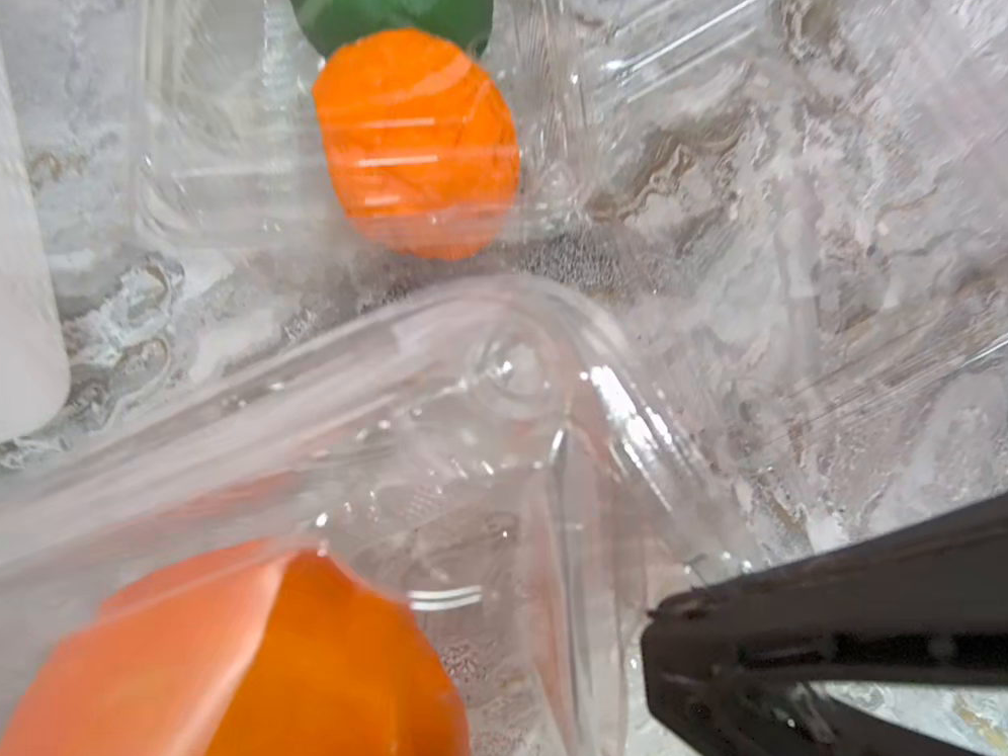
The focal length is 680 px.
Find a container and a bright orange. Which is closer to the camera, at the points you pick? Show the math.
Container: at (234, 179), depth ≈ 25.9 cm
Bright orange: at (422, 150), depth ≈ 20.6 cm
Depths: 20.6 < 25.9
Closer to the camera: bright orange
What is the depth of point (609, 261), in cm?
26.6
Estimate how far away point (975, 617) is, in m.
0.069
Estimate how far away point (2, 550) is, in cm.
21.6
